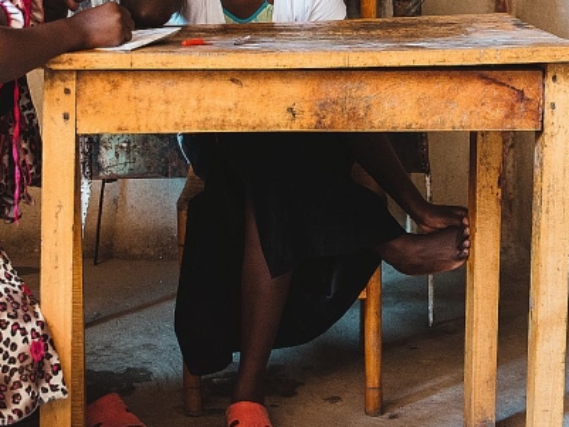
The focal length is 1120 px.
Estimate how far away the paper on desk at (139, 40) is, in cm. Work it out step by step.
Edge pixels: (102, 51), (176, 27)
Actual size ≈ 13.6 cm
Size in the image = sqrt((176 - 102)^2 + (51 - 27)^2) = 78 px
Depth = focal length * actual size / size in the image = 1120 * 13.6 / 78 = 195.3 cm
